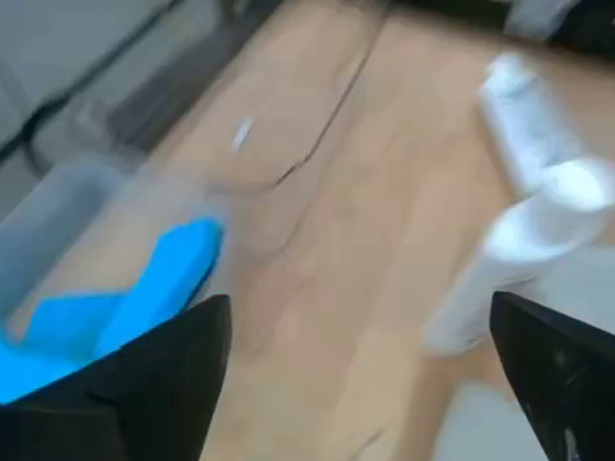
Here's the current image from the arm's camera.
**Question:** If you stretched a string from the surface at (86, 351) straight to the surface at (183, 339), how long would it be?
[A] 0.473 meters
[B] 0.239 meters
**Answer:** B

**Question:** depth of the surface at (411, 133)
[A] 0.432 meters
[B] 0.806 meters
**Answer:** A

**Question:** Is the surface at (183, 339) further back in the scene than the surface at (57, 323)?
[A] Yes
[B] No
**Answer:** B

